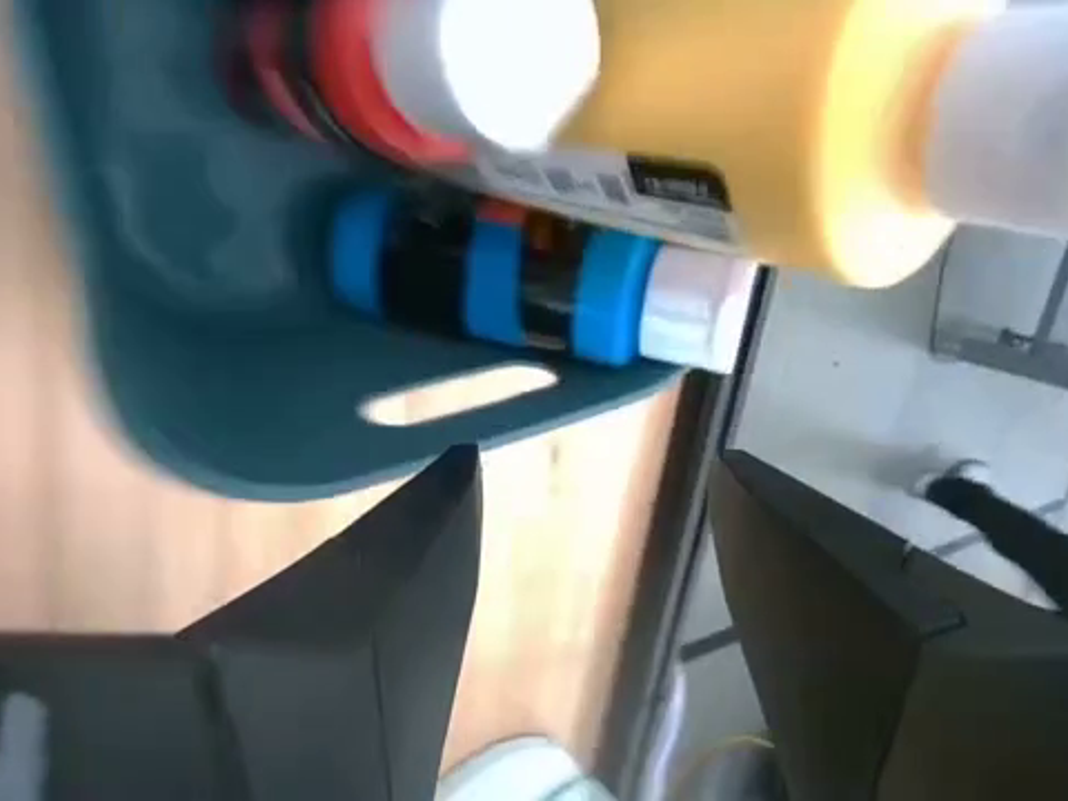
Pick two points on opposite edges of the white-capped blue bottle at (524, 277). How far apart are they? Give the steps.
Real span ~ 10.7 cm
Edges: (329, 241), (745, 319)
Span in the image = sqrt((745 - 329)**2 + (319 - 241)**2) = 423 px
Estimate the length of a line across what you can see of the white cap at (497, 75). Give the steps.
Real span ~ 3.3 cm
Edges: (381, 75), (595, 75)
Span in the image = 595 - 381 = 214 px
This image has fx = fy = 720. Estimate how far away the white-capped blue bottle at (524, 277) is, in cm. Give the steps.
Depth = focal length * real span / span in the image = 720 * 10.7 / 423 = 18.2 cm
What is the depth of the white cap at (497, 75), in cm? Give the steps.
Depth = focal length * real span / span in the image = 720 * 3.3 / 214 = 11.1 cm
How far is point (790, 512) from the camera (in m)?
0.083
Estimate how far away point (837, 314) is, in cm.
193.4
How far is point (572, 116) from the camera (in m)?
0.122
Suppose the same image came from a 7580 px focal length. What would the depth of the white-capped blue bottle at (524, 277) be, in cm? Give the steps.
Depth = focal length * real span / span in the image = 7580 * 10.7 / 423 = 191.7 cm
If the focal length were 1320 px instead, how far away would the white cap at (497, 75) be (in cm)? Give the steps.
Depth = focal length * real span / span in the image = 1320 * 3.3 / 214 = 20.4 cm
